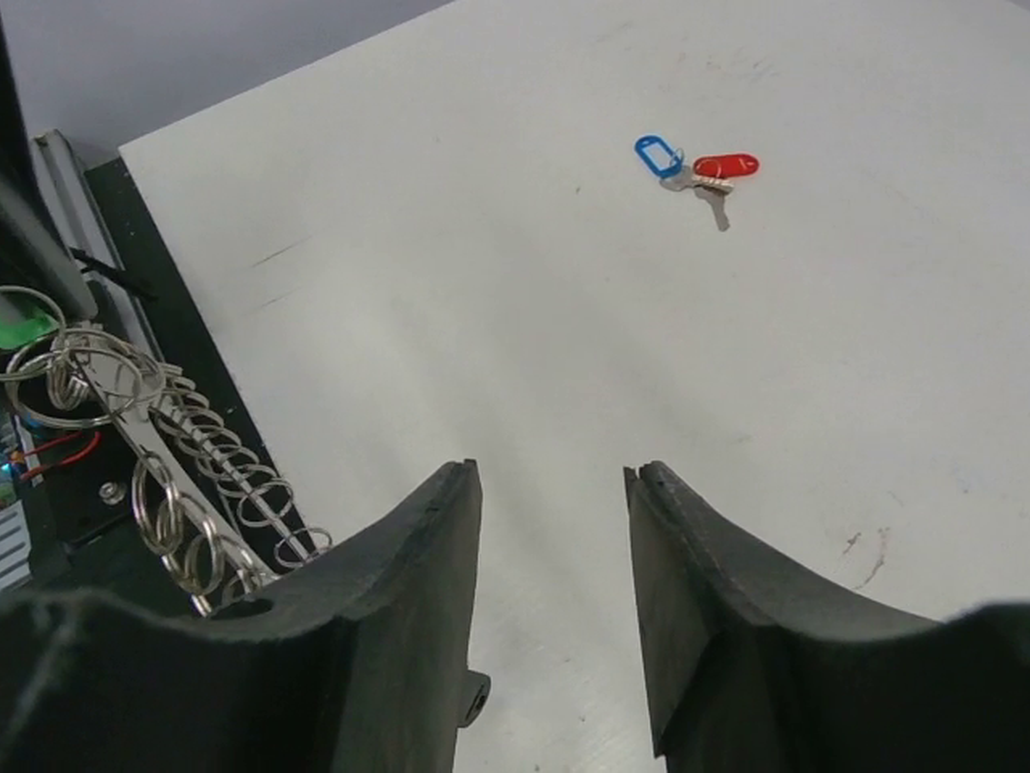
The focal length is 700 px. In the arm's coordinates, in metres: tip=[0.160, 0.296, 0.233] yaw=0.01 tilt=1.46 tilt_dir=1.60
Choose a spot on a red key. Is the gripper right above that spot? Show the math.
Red key: at (736, 165)
Going straight down, the gripper lands at: (604, 679)
Error right in the picture ≈ 0.107 m
Error up in the picture ≈ 0.349 m
Picture right, in the arm's axes = (cos(yaw), sin(yaw)) = (cos(0.01), sin(0.01)) = (1.000, 0.010)
Picture up, in the arm's axes = (-sin(yaw), cos(yaw)) = (-0.010, 1.000)
Move = error right * picture right + error up * picture up = 0.107 * (1.000, 0.010) + 0.349 * (-0.010, 1.000) = (0.104, 0.350) m
Target = tip + move = (0.160, 0.296) + (0.104, 0.350) = (0.264, 0.646) m
Length of the move = sqrt(0.104^2 + 0.350^2) = 0.365 m
Lined up (within 0.02 m)? 0.365 >= 0.02, so no
